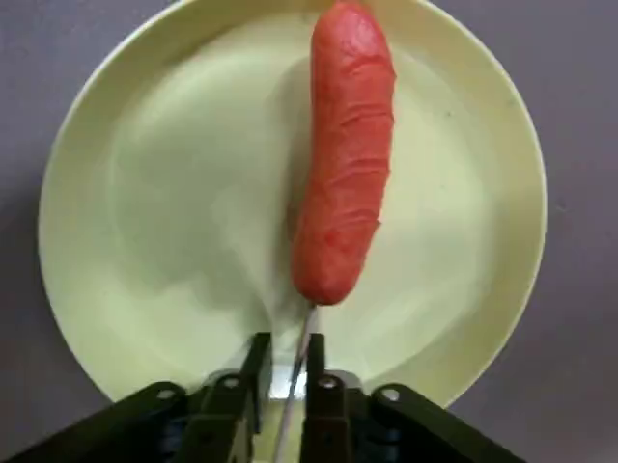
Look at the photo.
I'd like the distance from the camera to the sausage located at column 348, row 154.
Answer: Roughly 114 mm.
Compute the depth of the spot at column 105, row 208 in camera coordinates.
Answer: Estimated at 130 mm.
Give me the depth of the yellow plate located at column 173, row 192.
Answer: Somewhere near 136 mm.
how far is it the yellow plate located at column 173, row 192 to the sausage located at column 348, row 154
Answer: 66 mm or so.
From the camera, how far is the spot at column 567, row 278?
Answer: About 183 mm from the camera.
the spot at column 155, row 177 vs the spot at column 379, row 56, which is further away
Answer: The spot at column 155, row 177 is more distant.
